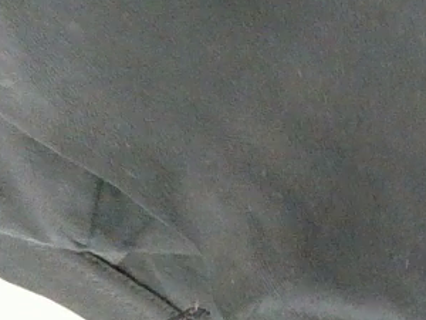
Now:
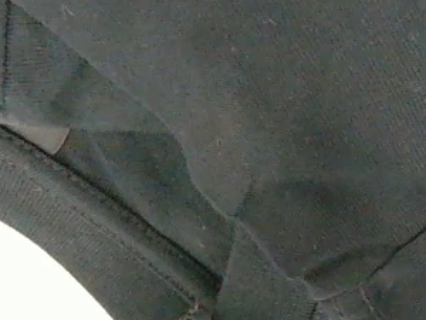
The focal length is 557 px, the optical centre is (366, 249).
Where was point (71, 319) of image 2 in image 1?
out of view
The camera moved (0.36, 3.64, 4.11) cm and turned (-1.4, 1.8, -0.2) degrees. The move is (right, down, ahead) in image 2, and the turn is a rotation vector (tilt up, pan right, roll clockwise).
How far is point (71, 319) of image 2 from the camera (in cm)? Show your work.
Same point in image 1: out of view, so can't triangulate
Estimated depth ≈ 18.3 cm
